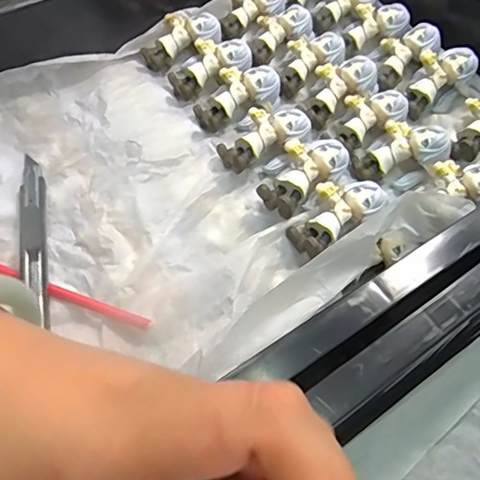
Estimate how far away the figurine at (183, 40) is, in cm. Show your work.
Endpoints: (141, 54), (215, 17)
Actual size ≈ 6.4 cm
Size in the image = √((215 − 141)² + (54 − 17)²) = 83 px
Focal length ≈ 500 px
Depth = focal length × actual size ÷ size in the image = 500 × 6.4 ÷ 83 = 38.6 cm
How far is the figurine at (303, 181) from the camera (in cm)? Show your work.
Endpoints: (266, 207), (344, 146)
Actual size ≈ 6.1 cm
Size in the image = √((344 − 266)² + (207 − 146)²) = 99 px
Depth = focal length × actual size ÷ size in the image = 500 × 6.1 ÷ 99 = 30.8 cm
